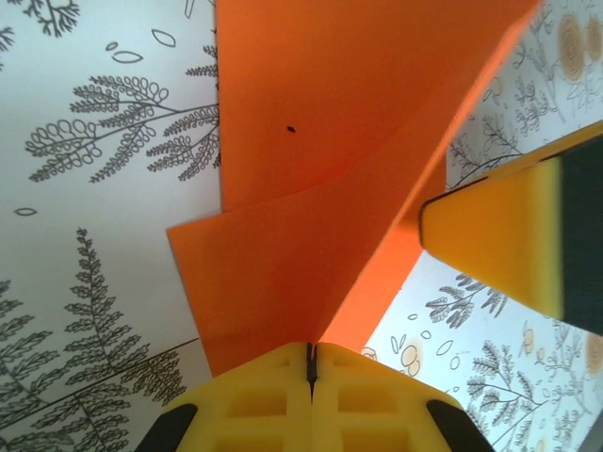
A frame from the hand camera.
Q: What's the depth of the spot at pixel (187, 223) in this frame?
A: 9.0 cm
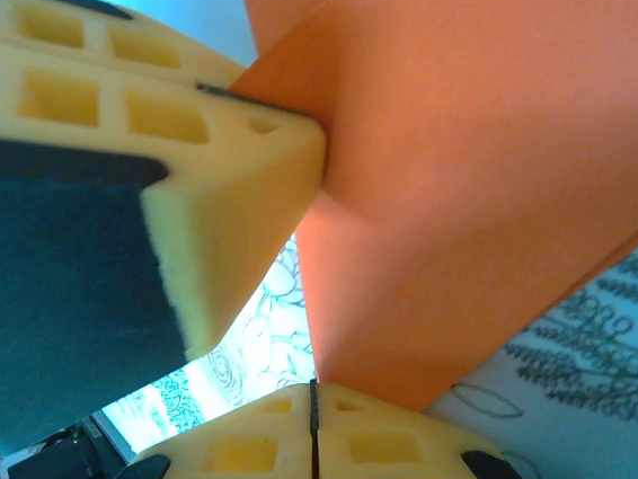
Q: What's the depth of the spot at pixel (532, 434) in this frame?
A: 6.4 cm
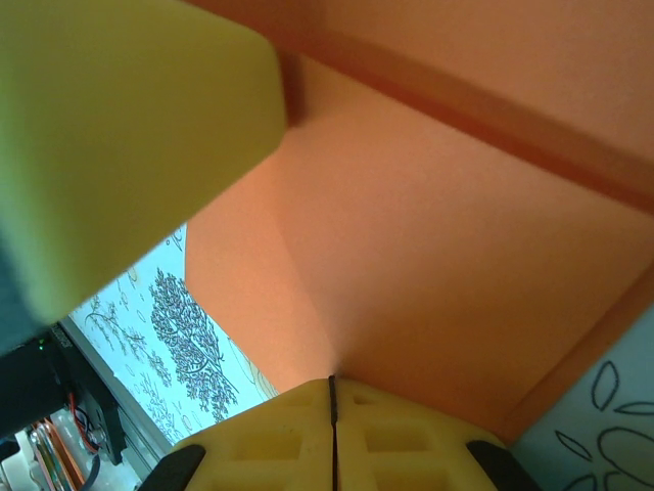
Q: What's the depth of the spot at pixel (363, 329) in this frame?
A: 8.0 cm
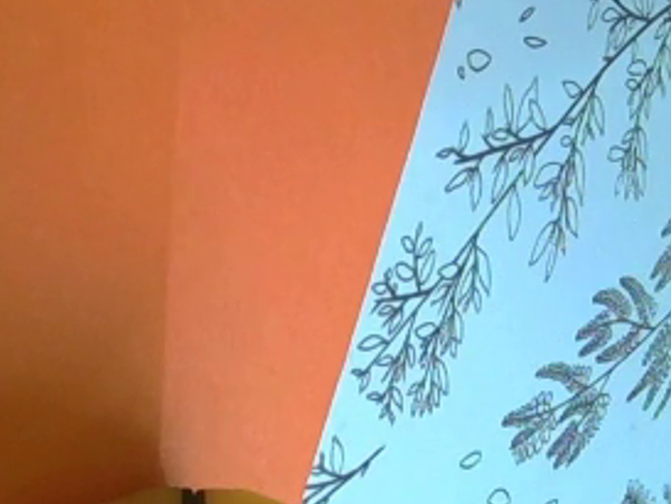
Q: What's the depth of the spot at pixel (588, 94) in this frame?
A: 15.1 cm
